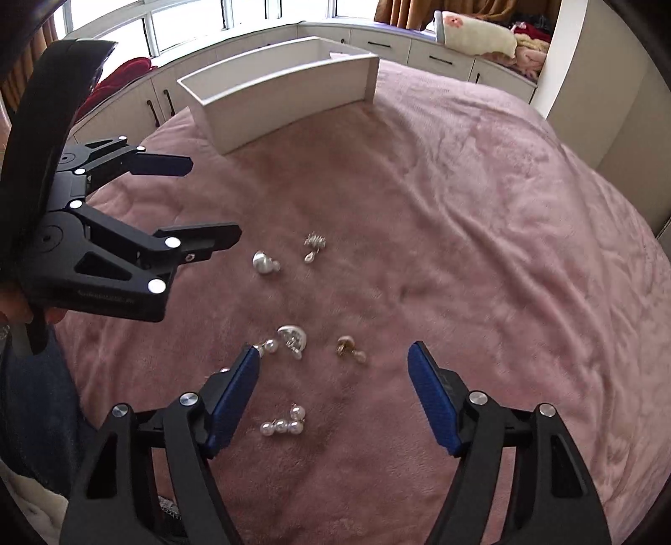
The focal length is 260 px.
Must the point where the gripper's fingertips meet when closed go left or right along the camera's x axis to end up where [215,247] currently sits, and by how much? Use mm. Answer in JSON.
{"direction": "left", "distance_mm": 69}

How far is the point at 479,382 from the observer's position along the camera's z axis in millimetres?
176

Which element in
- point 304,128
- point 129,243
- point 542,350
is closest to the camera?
point 129,243

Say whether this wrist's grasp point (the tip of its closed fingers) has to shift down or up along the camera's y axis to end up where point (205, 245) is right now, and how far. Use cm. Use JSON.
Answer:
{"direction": "up", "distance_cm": 5.4}

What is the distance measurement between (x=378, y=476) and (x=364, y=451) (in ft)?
0.079

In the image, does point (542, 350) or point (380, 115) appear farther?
point (380, 115)

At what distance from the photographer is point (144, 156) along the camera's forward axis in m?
0.133

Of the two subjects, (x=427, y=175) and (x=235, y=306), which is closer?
(x=235, y=306)

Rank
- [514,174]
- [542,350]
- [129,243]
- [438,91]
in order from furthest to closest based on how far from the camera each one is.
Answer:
[438,91] → [514,174] → [542,350] → [129,243]

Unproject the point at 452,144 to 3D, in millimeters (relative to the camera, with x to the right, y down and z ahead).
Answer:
(177, -203, 322)

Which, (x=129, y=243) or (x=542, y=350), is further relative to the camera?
(x=542, y=350)

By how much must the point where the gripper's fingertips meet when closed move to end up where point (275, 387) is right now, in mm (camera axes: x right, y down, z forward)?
(-49, 51, 60)

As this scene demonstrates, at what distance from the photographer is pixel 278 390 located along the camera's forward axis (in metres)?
0.188

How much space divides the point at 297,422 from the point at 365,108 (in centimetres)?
45.7

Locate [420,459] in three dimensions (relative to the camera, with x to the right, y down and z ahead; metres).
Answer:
(0.065, 0.137, 0.152)

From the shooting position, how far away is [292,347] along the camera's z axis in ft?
0.669

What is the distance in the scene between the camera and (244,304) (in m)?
0.220

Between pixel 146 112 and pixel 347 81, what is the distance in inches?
32.40

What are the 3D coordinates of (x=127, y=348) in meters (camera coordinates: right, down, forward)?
(-0.209, 0.070, 0.190)

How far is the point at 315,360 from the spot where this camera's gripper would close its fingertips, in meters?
0.081

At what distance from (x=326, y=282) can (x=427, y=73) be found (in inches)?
23.71

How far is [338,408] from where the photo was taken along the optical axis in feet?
0.596

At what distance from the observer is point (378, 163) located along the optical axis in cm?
29.4

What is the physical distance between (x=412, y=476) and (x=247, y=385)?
0.491 feet

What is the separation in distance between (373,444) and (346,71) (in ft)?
1.544

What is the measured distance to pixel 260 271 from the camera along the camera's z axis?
0.764 ft

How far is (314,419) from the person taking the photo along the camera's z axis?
17.8 centimetres
